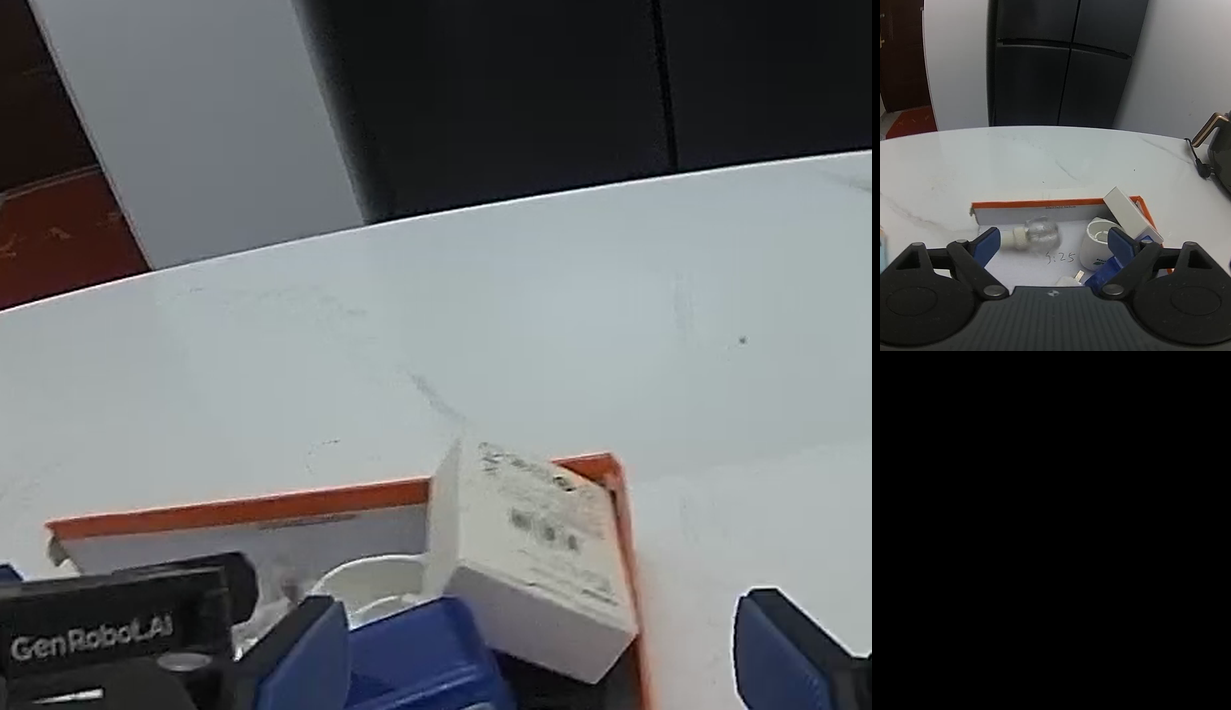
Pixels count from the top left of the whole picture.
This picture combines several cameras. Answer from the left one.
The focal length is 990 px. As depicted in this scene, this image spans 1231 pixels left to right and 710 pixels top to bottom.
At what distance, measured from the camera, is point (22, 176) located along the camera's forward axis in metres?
2.418

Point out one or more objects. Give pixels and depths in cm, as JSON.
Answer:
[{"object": "white carton", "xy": [540, 548], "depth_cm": 28.9}]

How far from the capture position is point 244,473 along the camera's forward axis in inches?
17.50

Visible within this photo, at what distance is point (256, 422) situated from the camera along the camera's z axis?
0.467 meters

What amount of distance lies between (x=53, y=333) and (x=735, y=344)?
393 millimetres

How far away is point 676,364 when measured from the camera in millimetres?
428

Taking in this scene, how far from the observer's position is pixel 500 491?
304 millimetres

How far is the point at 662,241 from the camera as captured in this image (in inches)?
19.46

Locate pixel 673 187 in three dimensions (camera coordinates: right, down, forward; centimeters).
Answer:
(12.9, -9.2, 52.9)

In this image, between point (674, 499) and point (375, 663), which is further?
point (674, 499)

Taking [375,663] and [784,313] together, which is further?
[784,313]

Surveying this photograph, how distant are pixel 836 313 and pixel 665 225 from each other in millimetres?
110

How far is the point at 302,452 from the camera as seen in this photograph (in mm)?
445

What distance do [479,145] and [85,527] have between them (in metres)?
1.077

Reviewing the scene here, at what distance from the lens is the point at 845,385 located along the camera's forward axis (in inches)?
15.50

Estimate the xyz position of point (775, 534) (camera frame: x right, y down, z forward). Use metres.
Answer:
(0.125, 0.067, 0.350)

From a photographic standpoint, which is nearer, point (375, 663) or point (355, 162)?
point (375, 663)

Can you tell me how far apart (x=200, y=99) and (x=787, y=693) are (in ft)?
4.294
